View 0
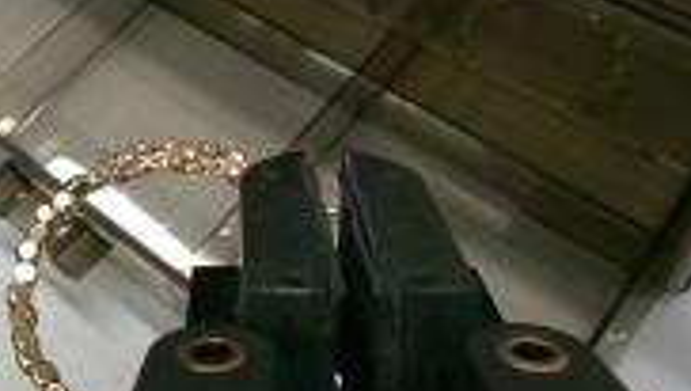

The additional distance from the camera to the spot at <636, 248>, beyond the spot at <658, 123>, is 28 mm.
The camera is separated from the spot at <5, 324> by 183 mm.
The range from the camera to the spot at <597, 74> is 152 mm.
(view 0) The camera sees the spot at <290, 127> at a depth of 210 mm.
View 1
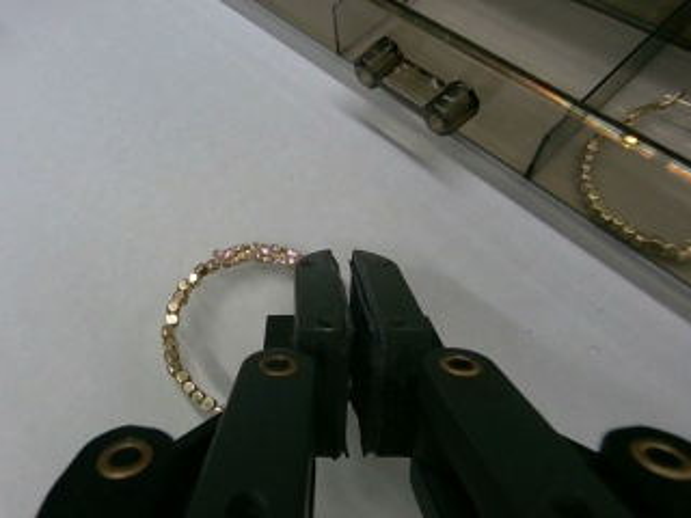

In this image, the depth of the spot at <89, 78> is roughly 158 mm.
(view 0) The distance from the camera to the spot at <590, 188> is 176 mm.
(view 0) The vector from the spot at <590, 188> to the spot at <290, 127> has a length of 74 mm.
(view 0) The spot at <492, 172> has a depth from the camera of 194 mm.
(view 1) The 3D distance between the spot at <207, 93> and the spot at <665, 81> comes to 136 mm.
